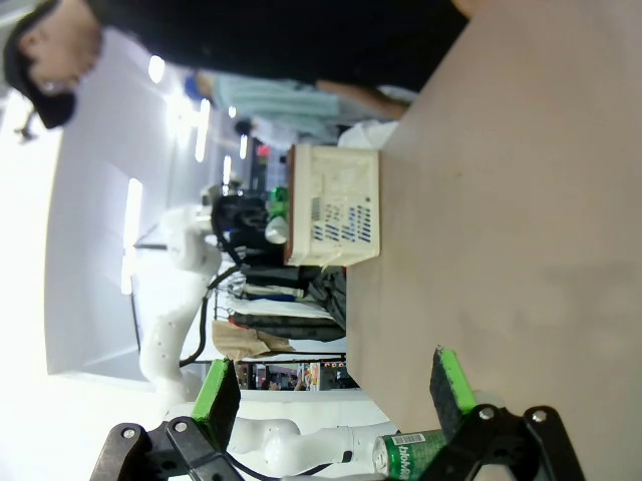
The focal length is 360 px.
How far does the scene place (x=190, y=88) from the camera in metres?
1.803

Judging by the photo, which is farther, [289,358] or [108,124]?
[108,124]

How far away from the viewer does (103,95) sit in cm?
247.5

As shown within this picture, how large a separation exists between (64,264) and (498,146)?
2.644 meters

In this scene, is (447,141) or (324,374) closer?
(447,141)

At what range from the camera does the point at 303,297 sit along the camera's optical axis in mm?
2089

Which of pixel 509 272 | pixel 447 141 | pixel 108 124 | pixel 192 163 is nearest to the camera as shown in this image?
pixel 509 272

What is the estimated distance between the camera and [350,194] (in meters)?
0.820

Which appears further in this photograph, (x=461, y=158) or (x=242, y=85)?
(x=242, y=85)

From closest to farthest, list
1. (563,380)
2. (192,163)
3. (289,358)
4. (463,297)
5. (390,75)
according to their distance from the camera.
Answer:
(563,380), (463,297), (390,75), (289,358), (192,163)

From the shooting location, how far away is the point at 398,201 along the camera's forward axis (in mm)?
714

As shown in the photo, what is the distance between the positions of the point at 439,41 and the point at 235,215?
2.073 ft

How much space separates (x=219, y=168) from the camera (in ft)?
16.248

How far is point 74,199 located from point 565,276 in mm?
2827

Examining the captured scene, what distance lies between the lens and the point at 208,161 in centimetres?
475.3

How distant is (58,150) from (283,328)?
77.14 inches

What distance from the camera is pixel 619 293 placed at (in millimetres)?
197

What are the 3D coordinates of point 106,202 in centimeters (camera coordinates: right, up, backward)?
(-176.2, 36.2, -262.5)

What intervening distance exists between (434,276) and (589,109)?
0.347m

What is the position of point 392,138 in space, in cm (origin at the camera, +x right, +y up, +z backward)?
(15.2, 23.5, -76.0)

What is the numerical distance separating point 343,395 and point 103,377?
148.6cm

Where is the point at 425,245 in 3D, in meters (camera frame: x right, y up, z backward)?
(0.165, 0.004, -0.568)

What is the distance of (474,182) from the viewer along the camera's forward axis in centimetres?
41.9
